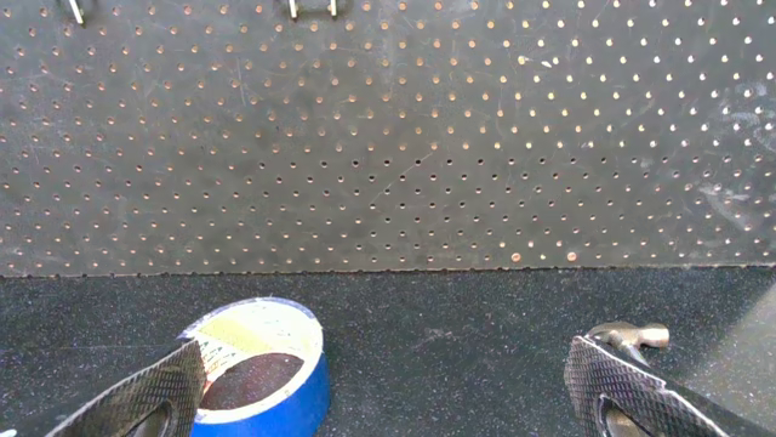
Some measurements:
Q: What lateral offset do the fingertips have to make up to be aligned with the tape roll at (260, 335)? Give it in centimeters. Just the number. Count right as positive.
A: -8.8
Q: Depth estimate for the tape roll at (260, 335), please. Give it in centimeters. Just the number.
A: 27.1
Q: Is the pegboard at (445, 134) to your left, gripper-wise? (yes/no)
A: no
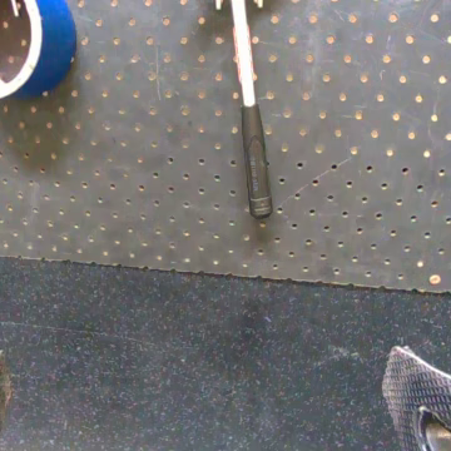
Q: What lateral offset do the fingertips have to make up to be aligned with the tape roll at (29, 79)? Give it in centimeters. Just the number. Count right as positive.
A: -11.9
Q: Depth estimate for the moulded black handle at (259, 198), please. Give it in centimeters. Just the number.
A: 31.8
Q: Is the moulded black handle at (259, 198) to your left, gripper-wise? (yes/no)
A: no
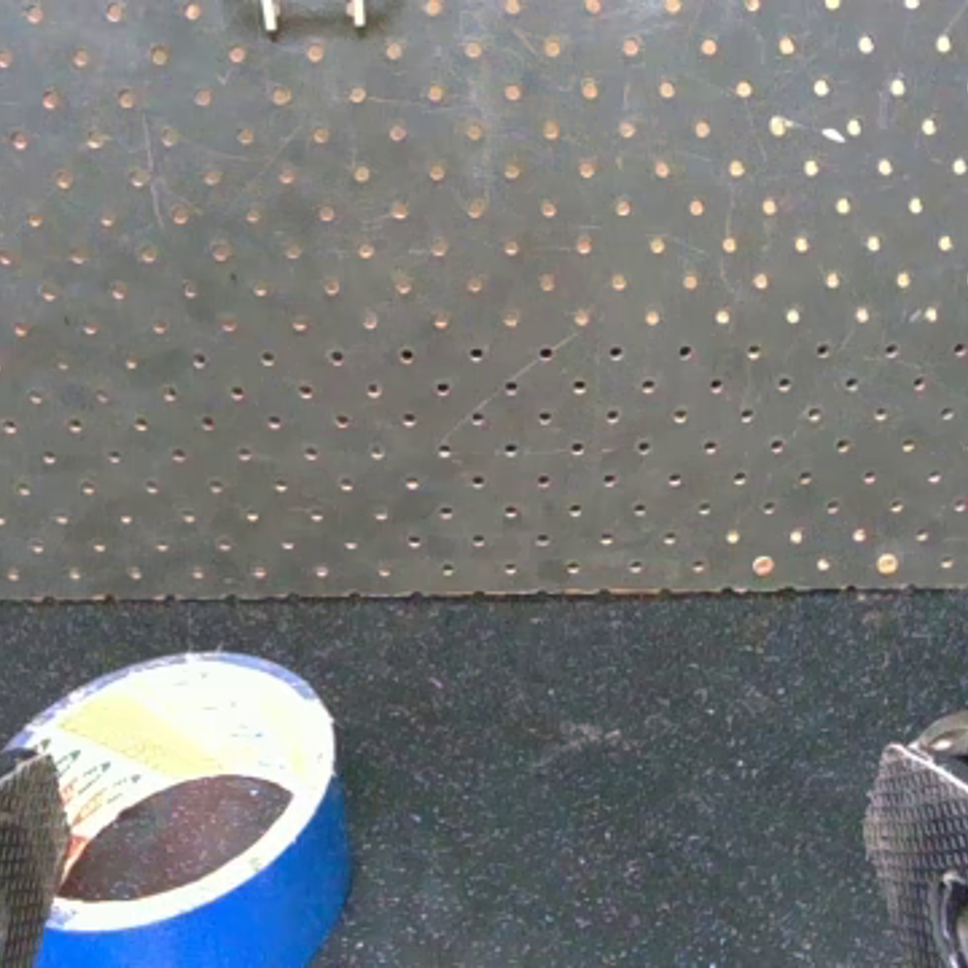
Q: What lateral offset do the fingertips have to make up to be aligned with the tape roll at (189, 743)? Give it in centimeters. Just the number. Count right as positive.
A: -8.9
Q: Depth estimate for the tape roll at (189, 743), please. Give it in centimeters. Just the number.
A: 27.2
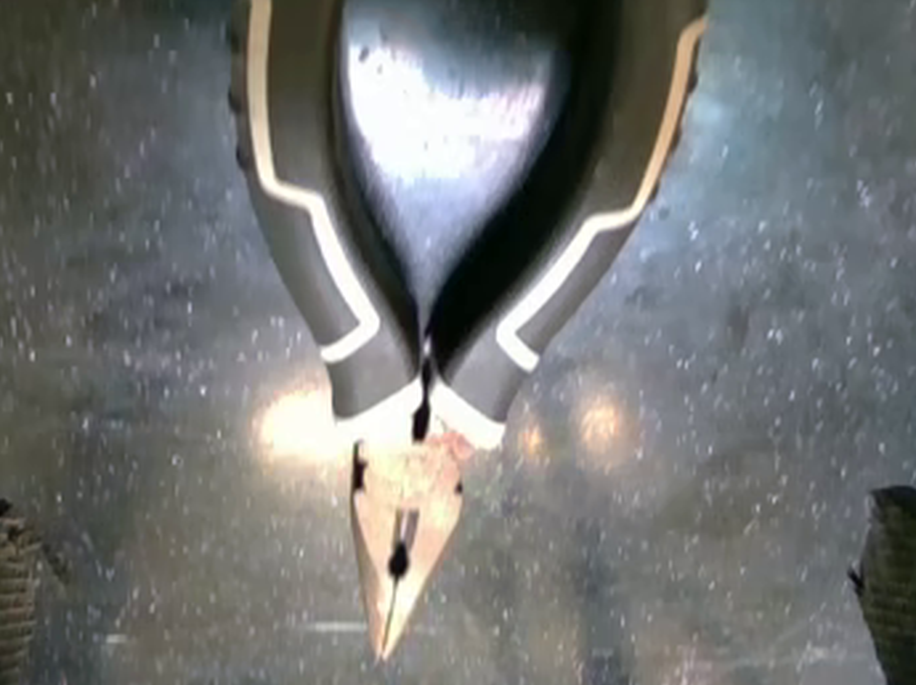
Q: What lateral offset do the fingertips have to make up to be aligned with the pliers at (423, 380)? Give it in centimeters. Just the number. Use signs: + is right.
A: -0.3
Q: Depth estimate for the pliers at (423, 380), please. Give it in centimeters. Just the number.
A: 14.0
